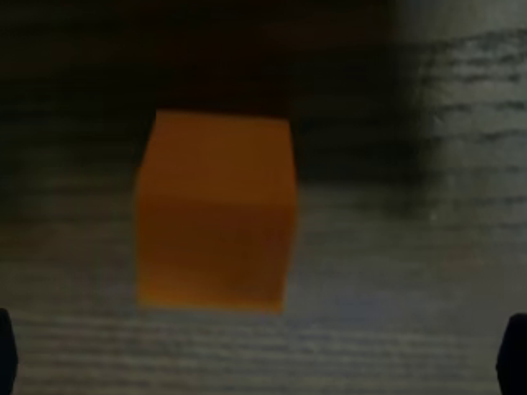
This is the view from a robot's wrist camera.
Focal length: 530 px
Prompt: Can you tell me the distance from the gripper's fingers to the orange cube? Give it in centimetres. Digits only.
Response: 3.3

